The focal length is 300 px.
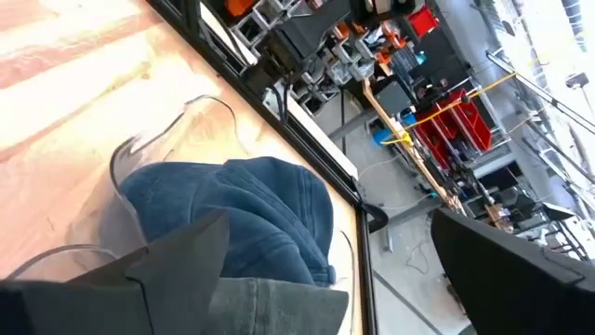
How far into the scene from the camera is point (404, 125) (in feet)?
8.043

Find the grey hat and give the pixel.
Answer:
(271, 302)

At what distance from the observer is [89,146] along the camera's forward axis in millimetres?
289

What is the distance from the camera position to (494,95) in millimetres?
4268

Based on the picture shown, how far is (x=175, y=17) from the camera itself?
1.634 ft

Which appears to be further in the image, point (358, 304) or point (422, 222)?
point (422, 222)

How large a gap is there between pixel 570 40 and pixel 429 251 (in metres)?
2.986

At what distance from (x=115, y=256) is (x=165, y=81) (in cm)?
26.1

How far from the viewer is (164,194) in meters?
0.246

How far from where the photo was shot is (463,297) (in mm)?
88

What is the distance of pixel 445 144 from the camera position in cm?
461.5

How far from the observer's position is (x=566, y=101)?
383.4 centimetres

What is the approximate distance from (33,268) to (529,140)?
535.7 cm

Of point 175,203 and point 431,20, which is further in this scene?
point 431,20

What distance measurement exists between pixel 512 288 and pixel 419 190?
5.009 metres

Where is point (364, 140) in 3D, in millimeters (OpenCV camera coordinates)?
(907, -403, 4132)

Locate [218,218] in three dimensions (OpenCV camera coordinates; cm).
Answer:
(-2.6, 1.6, 9.6)

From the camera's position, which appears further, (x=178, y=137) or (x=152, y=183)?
(x=178, y=137)
